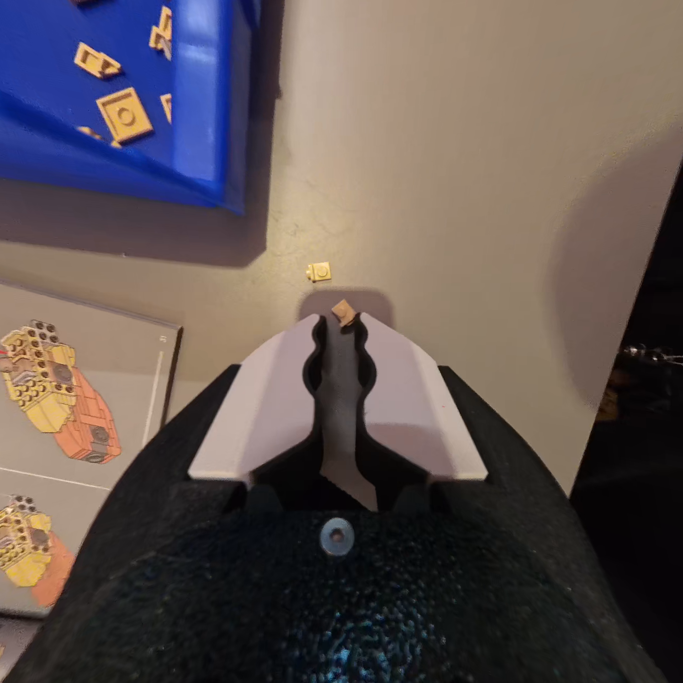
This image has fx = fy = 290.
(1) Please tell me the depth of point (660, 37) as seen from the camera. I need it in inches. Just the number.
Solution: 5
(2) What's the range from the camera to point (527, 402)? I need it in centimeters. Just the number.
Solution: 16
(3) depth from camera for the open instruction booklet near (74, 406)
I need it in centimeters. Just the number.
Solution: 14
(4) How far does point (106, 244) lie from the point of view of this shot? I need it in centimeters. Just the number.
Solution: 13
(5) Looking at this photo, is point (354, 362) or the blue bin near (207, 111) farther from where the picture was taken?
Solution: point (354, 362)
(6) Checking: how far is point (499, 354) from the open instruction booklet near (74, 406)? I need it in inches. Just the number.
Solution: 9
